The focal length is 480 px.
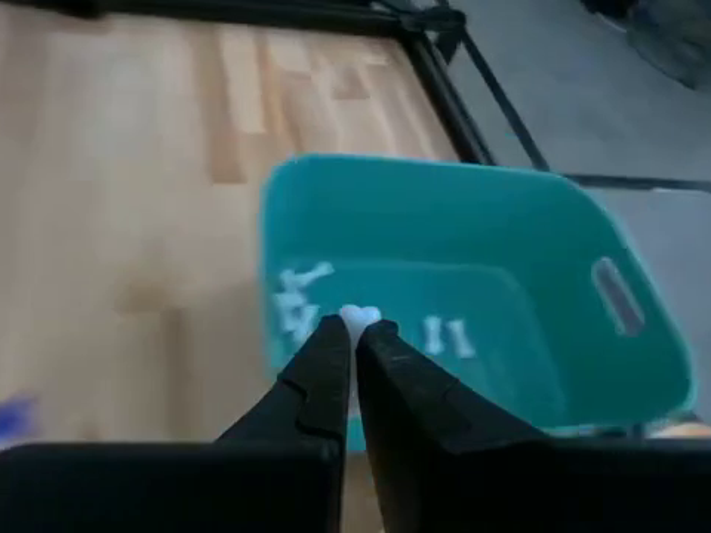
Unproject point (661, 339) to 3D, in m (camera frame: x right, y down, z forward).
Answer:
(0.153, 0.037, 0.255)

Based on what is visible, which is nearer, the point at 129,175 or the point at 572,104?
the point at 129,175

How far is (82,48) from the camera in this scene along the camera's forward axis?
1.215 feet

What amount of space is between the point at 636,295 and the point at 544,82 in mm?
2320

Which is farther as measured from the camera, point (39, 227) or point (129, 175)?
point (129, 175)

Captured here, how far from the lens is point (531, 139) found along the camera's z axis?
1982mm

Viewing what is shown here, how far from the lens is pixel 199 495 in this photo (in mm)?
34

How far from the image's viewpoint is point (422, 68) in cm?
47.2

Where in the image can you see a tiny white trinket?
(354,314)

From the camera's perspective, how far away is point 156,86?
36.8cm

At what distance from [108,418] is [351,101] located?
318mm

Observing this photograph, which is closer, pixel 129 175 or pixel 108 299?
pixel 108 299

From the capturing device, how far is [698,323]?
1649mm

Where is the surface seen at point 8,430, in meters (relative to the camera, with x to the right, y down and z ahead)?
(-0.160, 0.076, 0.207)

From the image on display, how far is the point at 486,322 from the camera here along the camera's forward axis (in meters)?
0.317

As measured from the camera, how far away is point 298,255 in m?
0.299

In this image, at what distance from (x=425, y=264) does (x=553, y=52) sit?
2596 mm

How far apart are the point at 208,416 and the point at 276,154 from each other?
0.202 meters
